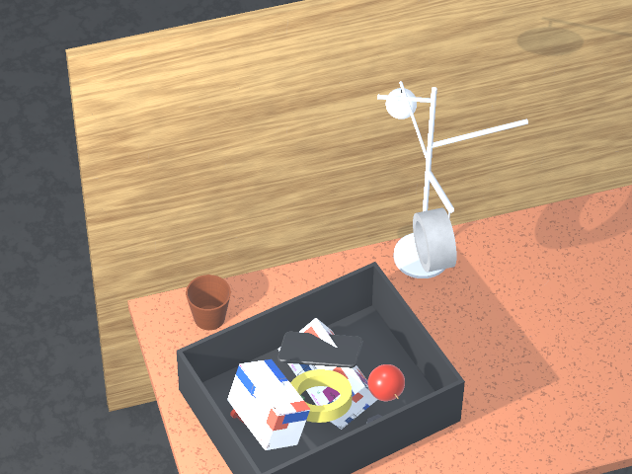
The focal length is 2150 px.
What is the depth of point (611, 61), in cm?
437.7
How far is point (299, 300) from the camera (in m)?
3.79
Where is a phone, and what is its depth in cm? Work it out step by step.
Position in the image: (320, 350)
Edges: (281, 346), (358, 352)
Apparent span = sqrt((358 - 281)**2 + (352 - 346)**2) = 77 px
Actual span ~ 13.8 cm
Distance = focal length * actual span / apparent span = 2150 * 13.8 / 77 = 385.3 cm
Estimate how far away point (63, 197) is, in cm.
518.8
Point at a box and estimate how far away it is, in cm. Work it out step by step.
Position in the image: (268, 404)
Edges: (239, 365), (297, 442)
Apparent span = sqrt((297 - 239)**2 + (442 - 365)**2) = 96 px
Actual span ~ 16.3 cm
Distance = focal length * actual span / apparent span = 2150 * 16.3 / 96 = 365.1 cm
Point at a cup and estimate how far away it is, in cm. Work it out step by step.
Position in the image: (208, 300)
Edges: (202, 276), (219, 326)
Apparent span = sqrt((219 - 202)**2 + (326 - 276)**2) = 53 px
Actual span ~ 9.4 cm
Distance = focal length * actual span / apparent span = 2150 * 9.4 / 53 = 381.3 cm
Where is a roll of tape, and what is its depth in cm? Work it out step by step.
Position in the image: (434, 240)
Edges: (428, 210), (440, 269)
Apparent span = sqrt((440 - 428)**2 + (269 - 210)**2) = 60 px
Actual span ~ 10.5 cm
Distance = focal length * actual span / apparent span = 2150 * 10.5 / 60 = 376.2 cm
